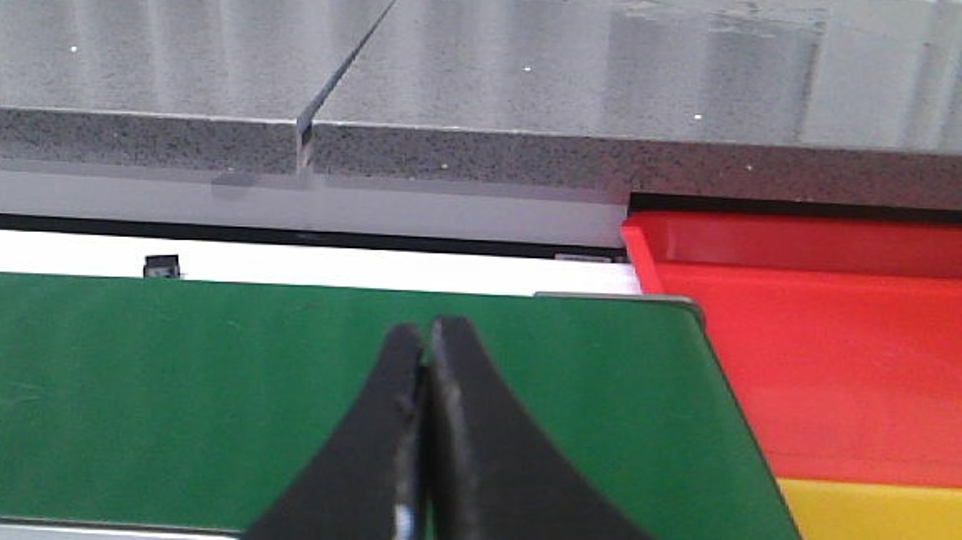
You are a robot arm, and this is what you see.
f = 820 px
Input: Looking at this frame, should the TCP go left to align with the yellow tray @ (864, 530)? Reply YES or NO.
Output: NO
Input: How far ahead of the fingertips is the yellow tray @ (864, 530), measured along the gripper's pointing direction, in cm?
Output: I'd say 16.3 centimeters.
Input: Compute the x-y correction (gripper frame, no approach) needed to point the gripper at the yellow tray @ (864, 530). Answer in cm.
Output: It's 17.3 centimeters to the right and 18.5 centimeters down.
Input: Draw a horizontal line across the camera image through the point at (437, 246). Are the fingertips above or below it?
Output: The fingertips appear below the point at (437, 246) in the camera image.
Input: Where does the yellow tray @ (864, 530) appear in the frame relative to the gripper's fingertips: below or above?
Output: In the frame, the yellow tray @ (864, 530) is below the gripper's fingertips.
